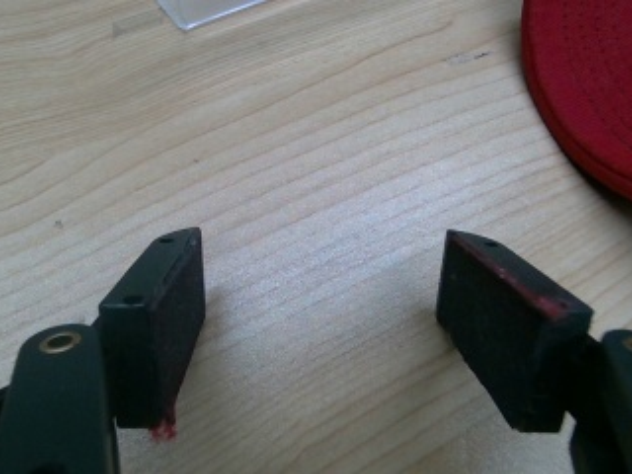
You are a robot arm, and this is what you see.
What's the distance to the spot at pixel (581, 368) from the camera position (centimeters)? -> 7.7 cm
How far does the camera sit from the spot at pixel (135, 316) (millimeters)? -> 62 mm
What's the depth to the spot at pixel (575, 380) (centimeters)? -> 7.8 cm
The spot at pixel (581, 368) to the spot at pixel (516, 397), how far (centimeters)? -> 1.3 cm
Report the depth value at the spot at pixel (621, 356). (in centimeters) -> 6.9 cm
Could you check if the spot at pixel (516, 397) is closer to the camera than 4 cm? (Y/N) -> N
